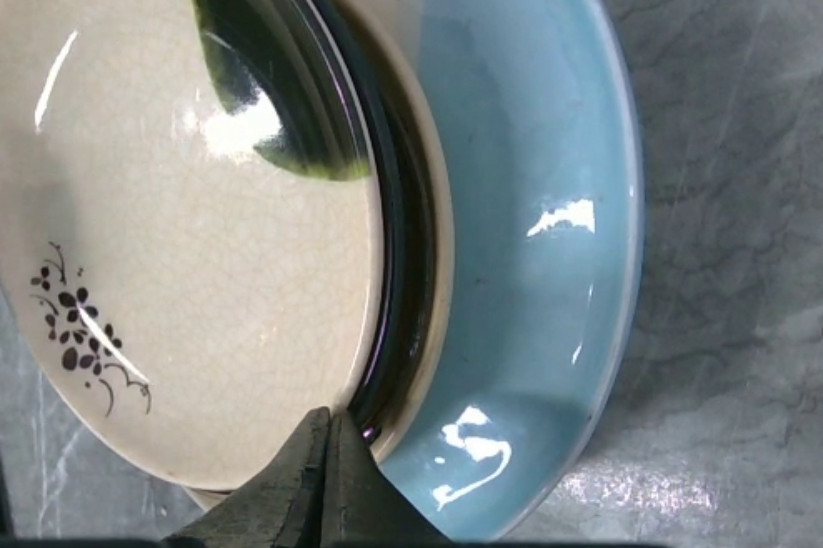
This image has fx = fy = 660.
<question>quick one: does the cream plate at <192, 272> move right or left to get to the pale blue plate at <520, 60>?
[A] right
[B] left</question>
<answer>[A]</answer>
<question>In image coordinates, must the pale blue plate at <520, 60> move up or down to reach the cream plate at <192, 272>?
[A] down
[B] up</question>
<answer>[A]</answer>
